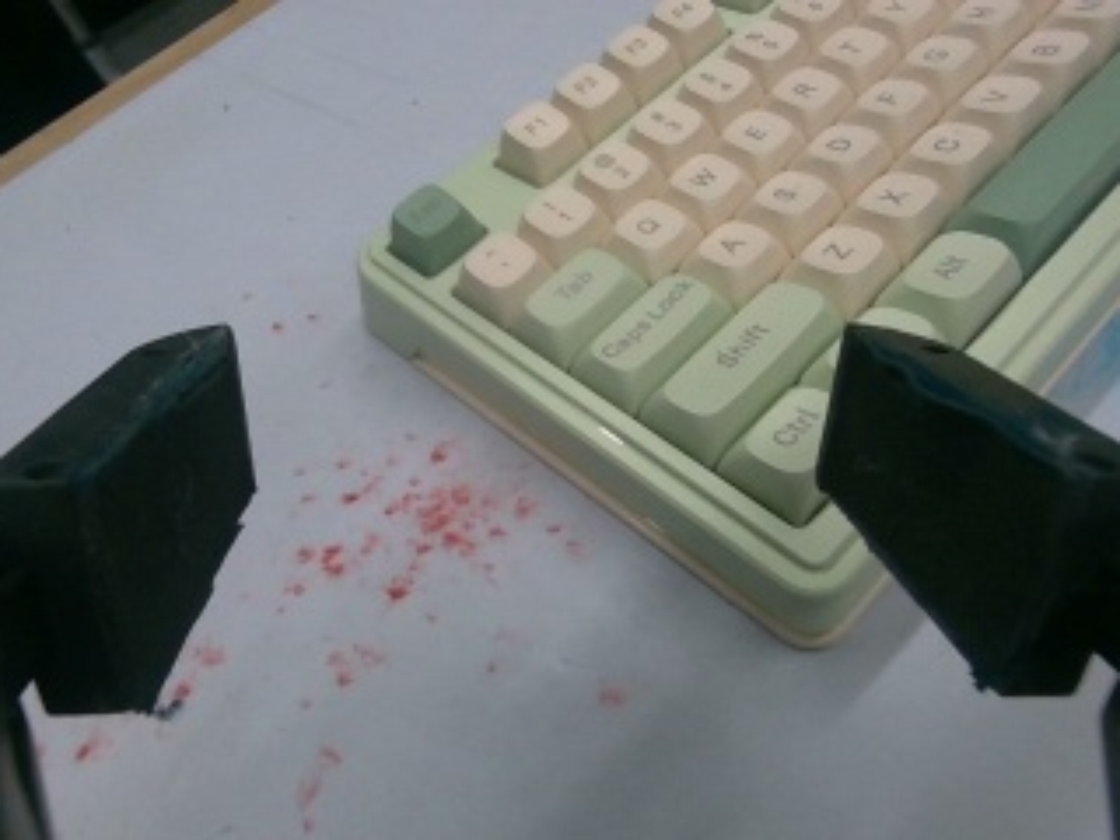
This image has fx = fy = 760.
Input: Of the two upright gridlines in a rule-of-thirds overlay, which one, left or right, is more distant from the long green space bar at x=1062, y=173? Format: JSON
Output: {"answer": "left"}
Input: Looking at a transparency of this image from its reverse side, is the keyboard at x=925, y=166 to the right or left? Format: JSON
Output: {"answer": "left"}
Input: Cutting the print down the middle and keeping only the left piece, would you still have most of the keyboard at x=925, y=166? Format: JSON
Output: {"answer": "no"}
